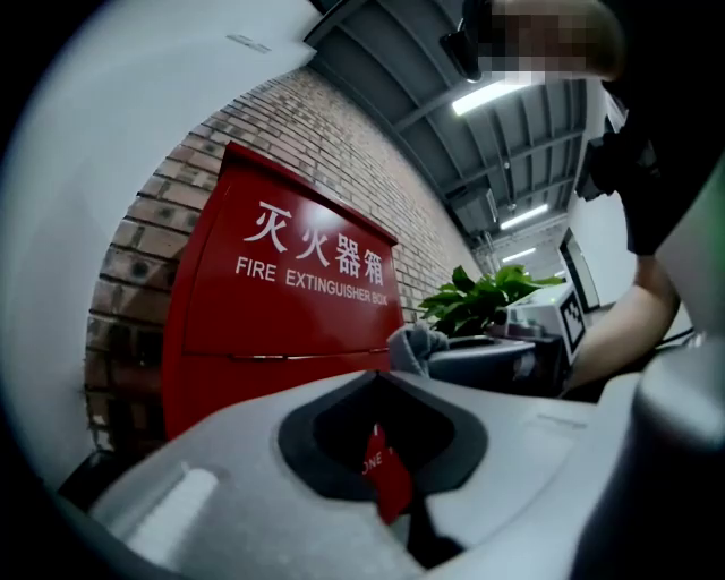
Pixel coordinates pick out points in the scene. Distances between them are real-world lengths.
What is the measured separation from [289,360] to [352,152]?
1085mm

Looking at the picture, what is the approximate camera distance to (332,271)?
0.231 metres

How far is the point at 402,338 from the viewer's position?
5.09 inches

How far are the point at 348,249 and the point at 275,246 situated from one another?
11.7 cm

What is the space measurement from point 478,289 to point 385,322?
373 millimetres

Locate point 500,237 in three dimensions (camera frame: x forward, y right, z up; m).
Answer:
(3.607, 3.303, 1.267)

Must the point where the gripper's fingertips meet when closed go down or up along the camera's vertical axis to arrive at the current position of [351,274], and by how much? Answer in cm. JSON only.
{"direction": "up", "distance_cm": 7.3}

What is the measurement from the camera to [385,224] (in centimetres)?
83.4

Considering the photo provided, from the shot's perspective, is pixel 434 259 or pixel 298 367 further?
pixel 434 259

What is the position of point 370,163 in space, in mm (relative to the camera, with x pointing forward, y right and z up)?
(966, 13, 802)

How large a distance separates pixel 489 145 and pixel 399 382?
3.178 m

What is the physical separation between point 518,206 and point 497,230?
82.8 centimetres

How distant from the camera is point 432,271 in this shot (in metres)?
1.170

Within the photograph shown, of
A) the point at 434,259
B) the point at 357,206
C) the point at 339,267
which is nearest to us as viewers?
the point at 339,267

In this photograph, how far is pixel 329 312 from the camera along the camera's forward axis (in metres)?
0.209

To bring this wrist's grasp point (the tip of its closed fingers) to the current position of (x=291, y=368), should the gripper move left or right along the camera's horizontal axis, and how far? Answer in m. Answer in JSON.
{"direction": "left", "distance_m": 0.085}

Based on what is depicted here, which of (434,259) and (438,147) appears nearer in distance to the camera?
(434,259)

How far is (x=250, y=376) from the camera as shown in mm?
124

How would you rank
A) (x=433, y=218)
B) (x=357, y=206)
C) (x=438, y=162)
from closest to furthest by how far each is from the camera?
1. (x=357, y=206)
2. (x=433, y=218)
3. (x=438, y=162)

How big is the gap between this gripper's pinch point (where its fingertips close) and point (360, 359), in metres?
0.124

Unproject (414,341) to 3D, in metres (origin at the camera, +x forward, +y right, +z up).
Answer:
(0.126, 0.035, -0.042)

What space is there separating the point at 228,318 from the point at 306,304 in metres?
0.083

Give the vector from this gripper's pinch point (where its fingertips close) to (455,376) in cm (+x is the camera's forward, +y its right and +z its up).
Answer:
(0.2, 5.7, -1.4)

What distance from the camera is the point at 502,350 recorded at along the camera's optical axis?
0.108m

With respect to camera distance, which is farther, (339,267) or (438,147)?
(438,147)

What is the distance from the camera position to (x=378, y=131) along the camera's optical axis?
56.94 inches

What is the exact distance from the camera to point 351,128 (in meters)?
0.951
